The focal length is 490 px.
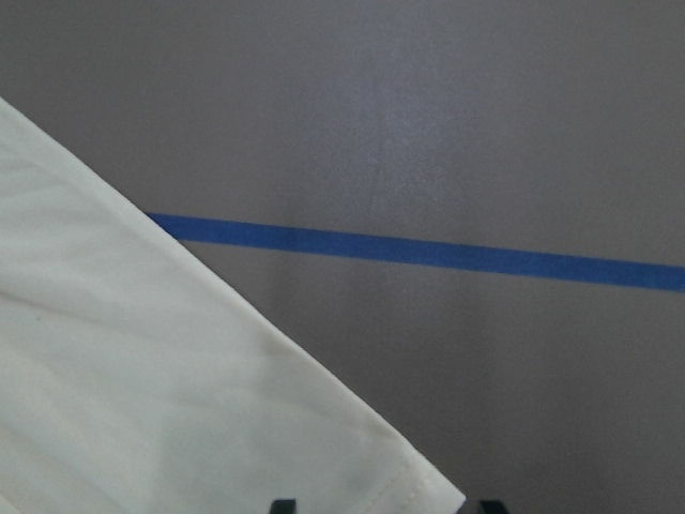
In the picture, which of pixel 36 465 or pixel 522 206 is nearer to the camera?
pixel 36 465

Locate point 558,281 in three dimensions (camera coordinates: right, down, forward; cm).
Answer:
(8.1, 1.0, 18.8)

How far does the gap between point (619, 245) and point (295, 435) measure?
141 millimetres

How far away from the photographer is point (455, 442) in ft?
0.552

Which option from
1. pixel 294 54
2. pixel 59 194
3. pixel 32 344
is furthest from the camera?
pixel 294 54

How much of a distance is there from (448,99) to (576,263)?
0.289 feet

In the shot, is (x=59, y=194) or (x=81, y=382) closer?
(x=81, y=382)

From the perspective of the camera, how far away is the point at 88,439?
16.9cm

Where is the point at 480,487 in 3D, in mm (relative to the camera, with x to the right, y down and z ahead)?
(45, 77, 163)

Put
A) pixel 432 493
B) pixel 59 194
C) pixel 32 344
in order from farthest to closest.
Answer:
pixel 59 194 > pixel 32 344 > pixel 432 493

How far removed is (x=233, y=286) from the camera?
7.44 inches

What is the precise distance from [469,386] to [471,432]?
0.015 meters

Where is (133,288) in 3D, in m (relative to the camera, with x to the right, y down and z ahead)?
(-0.080, 0.013, 0.188)

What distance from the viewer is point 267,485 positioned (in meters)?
0.164

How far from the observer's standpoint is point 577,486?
16.3cm

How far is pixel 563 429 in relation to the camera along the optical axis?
169 millimetres

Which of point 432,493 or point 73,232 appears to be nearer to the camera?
point 432,493

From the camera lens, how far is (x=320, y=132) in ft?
0.697

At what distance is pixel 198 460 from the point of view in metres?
0.166

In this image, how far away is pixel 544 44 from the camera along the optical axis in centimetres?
22.7

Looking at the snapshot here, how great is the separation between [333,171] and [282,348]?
7.5 cm

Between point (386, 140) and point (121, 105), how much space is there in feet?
0.388
